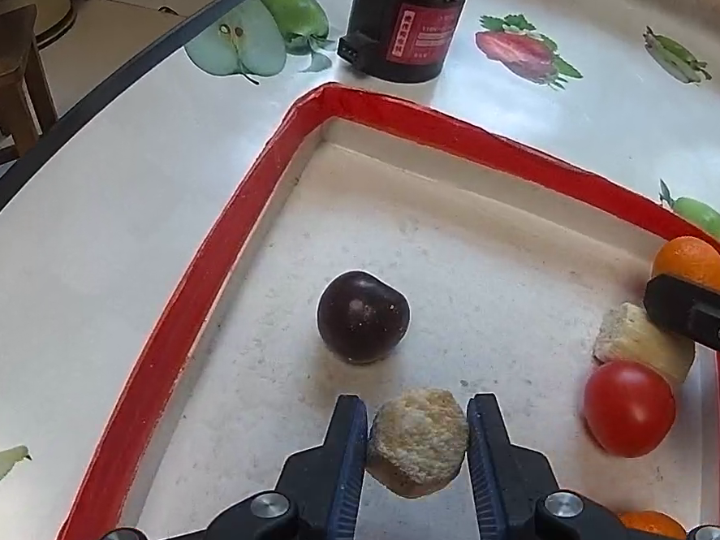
1. The red-rimmed tray at (213, 268) and the beige chunk at (627, 335): which of them is farther from the lens?
beige chunk
2. What's the distance from my viewpoint to the dark plum at (363, 315)? Give it in inches. Just the number.
5.8
3. Would the dark plum at (363, 315) make it through a 2 inches-wide passage? Write 1 for yes and 0 for no.
1
4. In this picture, how far from the camera is the red tomato at (628, 408)? Give it in inches. Just the number.
5.8
